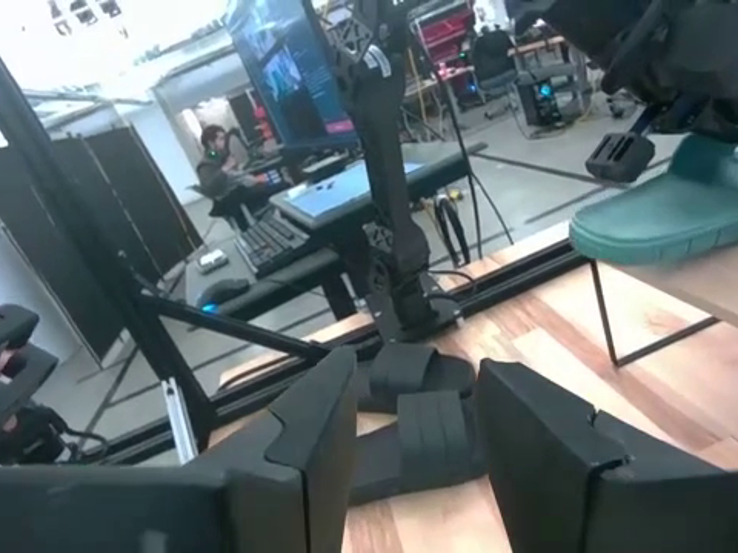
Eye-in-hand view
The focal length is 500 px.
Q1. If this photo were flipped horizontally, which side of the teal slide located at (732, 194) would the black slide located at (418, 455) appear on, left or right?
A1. right

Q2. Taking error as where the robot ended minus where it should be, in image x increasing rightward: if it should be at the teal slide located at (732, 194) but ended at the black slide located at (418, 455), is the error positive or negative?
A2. negative

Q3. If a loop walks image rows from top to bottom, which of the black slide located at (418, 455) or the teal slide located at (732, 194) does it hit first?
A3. the teal slide

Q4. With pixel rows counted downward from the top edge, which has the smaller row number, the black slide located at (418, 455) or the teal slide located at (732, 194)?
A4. the teal slide

